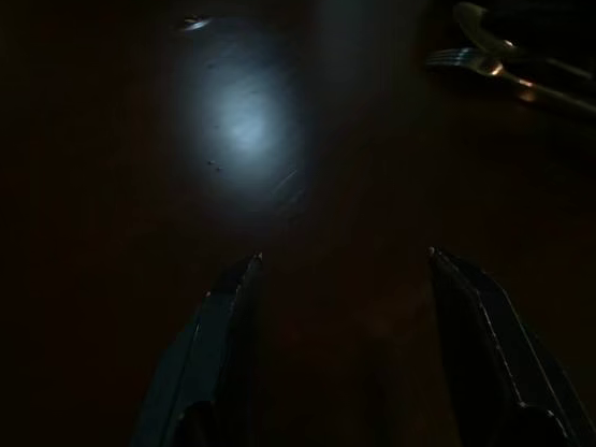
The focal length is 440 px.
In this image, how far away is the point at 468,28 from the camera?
0.30 meters

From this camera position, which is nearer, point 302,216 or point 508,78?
point 302,216

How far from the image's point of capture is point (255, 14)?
13.59 inches

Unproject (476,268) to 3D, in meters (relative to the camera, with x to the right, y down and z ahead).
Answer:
(0.038, 0.010, 0.093)

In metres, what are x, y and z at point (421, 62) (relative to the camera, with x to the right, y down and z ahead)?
(0.081, -0.105, 0.282)

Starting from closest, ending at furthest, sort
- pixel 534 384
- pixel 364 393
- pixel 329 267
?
pixel 534 384
pixel 364 393
pixel 329 267

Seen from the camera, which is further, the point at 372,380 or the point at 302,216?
the point at 302,216

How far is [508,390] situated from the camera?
0.221 ft

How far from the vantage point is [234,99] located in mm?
277

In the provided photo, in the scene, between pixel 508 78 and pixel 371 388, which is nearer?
pixel 371 388

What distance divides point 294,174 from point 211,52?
5.94 inches

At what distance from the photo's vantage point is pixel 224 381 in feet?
0.24

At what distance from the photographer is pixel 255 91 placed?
0.28m

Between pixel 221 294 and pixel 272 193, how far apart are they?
129mm

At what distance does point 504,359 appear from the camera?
0.07 meters

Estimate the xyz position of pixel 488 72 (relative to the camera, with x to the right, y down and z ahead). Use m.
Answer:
(0.115, -0.092, 0.259)

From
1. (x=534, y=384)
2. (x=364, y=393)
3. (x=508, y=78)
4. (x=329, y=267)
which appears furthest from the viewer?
(x=508, y=78)

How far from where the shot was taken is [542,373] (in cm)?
6.9

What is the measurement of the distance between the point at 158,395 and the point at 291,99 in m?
0.23

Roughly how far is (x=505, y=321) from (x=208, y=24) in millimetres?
335

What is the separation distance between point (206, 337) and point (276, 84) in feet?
0.77

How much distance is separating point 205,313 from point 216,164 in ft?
0.53

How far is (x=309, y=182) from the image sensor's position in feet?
0.70
